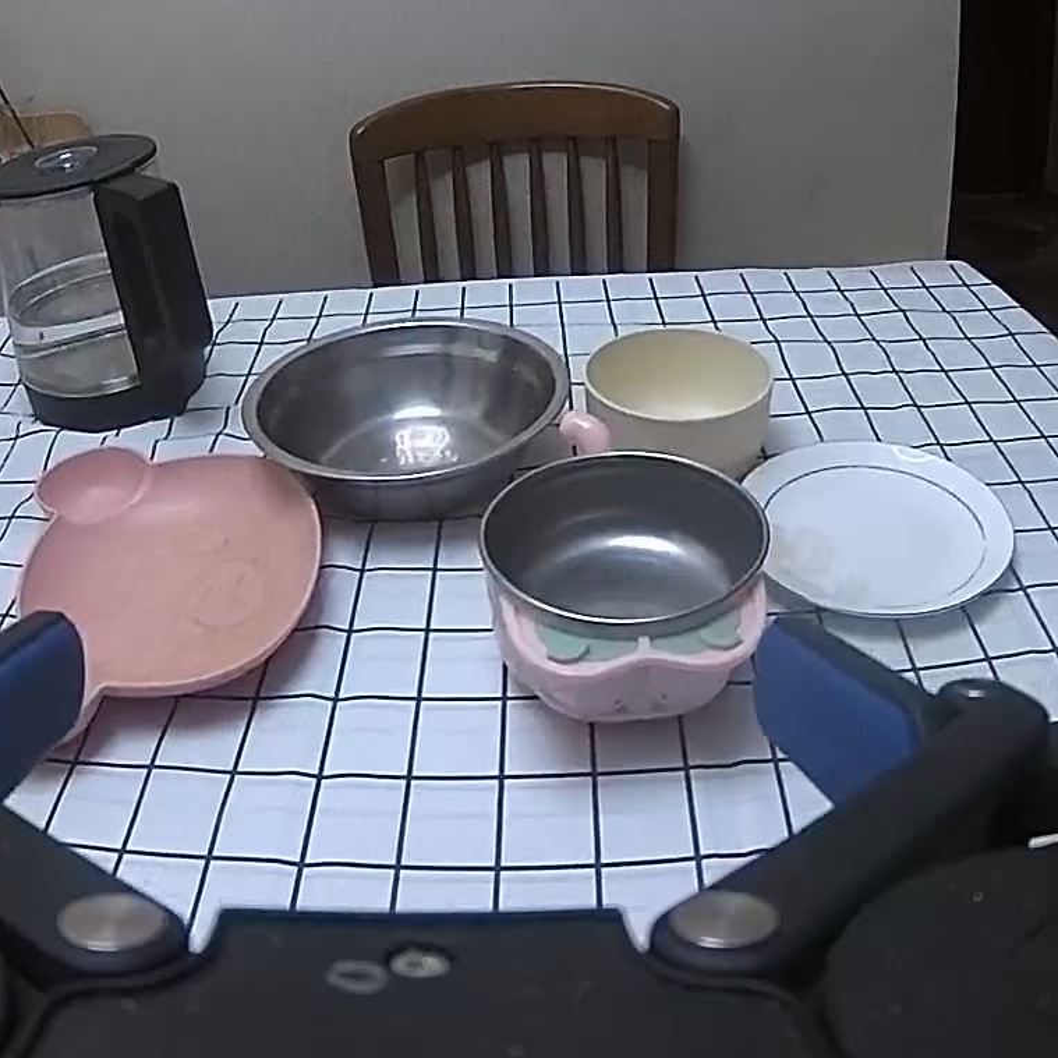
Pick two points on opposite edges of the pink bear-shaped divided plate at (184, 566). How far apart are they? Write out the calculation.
Real size ≈ 16.5 cm
Edges: (21, 612), (318, 514)
Apparent size = √((318 - 21)² + (612 - 514)²) = 313 px
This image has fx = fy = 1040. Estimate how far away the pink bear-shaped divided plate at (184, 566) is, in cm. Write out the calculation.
Depth = focal length · real size / apparent size = 1040 · 16.5 / 313 = 54.8 cm
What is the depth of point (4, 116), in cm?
137.6
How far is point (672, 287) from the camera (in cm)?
83.0
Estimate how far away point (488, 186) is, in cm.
146.9
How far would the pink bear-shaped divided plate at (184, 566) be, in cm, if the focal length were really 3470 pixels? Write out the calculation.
Depth = focal length · real size / apparent size = 3470 · 16.5 / 313 = 182.9 cm
